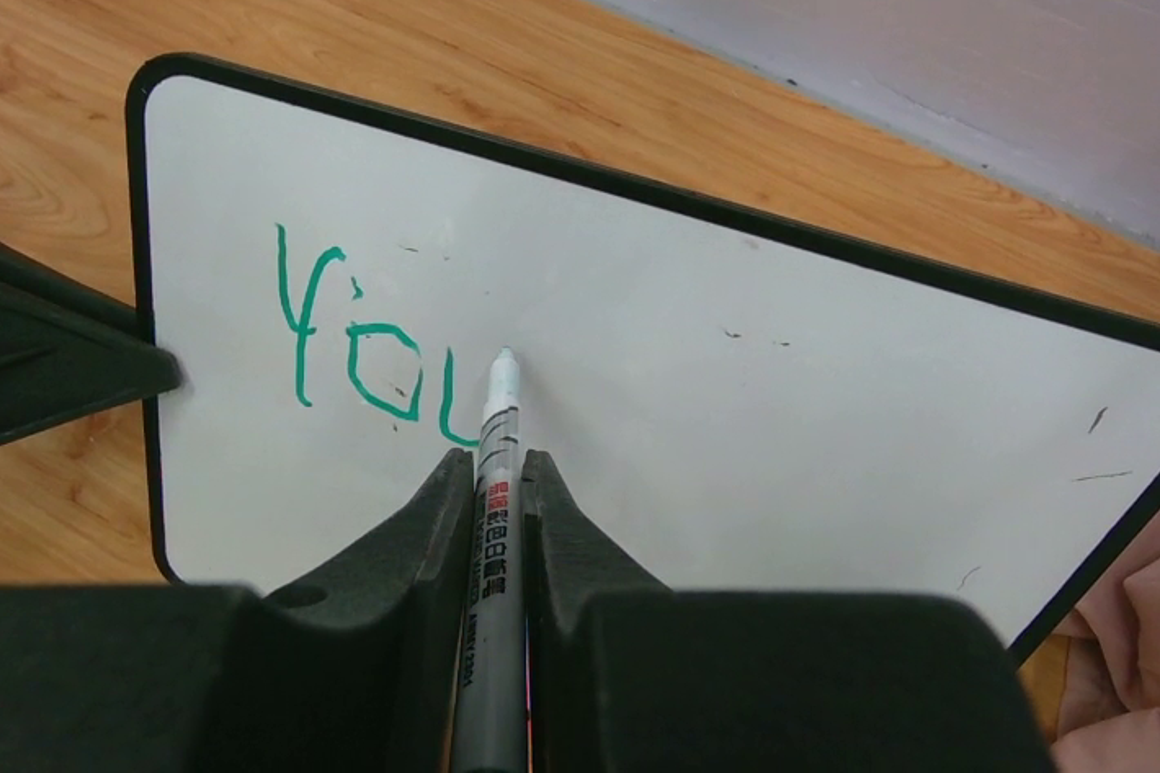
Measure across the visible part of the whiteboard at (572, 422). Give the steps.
Real span ≈ 29.7 cm
Edges: (139, 304), (1100, 567)
Span in pixels = √((1100 − 139)² + (567 − 304)²) = 996 px
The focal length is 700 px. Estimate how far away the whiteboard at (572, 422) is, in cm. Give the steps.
Distance = focal length × real span / span in pixels = 700 × 29.7 / 996 = 20.9 cm
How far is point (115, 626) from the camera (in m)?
0.033
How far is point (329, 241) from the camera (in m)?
0.202
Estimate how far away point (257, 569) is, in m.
0.270
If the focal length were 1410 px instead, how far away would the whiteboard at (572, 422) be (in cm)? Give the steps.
Distance = focal length × real span / span in pixels = 1410 × 29.7 / 996 = 42.0 cm
